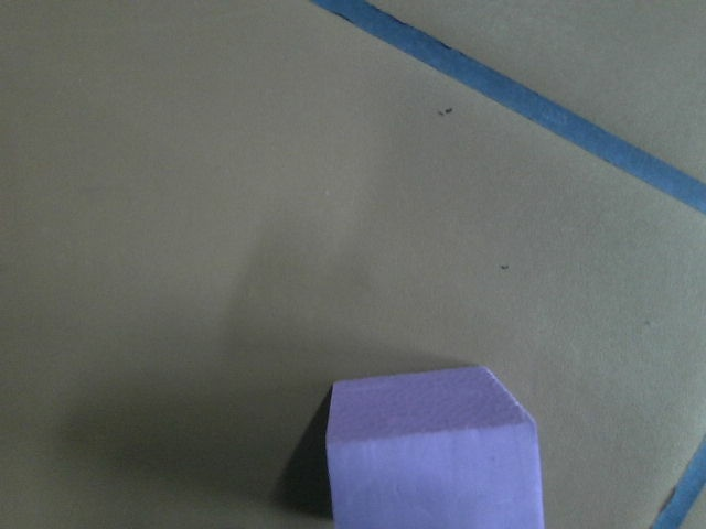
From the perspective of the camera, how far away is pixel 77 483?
0.208 metres

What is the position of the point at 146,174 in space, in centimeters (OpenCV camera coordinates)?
(-8.2, -3.5, 20.0)

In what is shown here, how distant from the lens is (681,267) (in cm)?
20.0

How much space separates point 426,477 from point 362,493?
1.8 cm

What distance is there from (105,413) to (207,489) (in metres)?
0.052

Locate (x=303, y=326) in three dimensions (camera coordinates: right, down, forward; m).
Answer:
(-0.020, 0.025, 0.203)

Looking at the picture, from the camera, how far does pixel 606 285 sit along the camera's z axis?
20.1cm

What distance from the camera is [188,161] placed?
7.86 inches

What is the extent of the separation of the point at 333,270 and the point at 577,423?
0.115 meters

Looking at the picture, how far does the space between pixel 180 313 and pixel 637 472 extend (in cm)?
19.5

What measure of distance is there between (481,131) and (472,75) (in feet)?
0.071

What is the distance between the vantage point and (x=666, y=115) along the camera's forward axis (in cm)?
19.7

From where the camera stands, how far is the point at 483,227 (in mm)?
200

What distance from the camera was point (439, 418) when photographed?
154 millimetres

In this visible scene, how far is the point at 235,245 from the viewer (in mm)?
201

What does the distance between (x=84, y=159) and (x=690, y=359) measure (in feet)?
0.828

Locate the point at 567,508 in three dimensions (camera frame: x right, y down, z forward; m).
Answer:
(0.087, 0.100, 0.207)

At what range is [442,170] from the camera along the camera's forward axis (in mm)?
199
